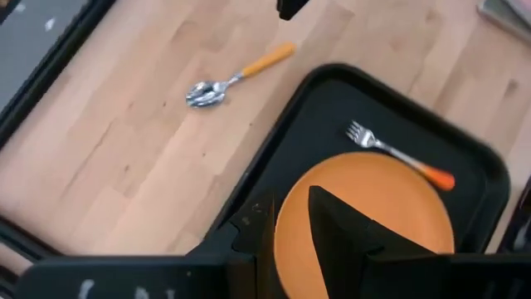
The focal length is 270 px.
Hey, is the hand aimed at the spoon at (205, 95) to within about 2 in?

No

What left-right shift would put the TCP in line with the fork at (360, 134)?

Right: 5.2 in

After going 8 in forward, am I still short of the plate at (367, 178)?

Yes

Is the plate at (367, 178) on the left or right of the gripper as seen in the photo?

Right

What's the camera depth reading for the fork at (360, 134)?

Around 16.5 in

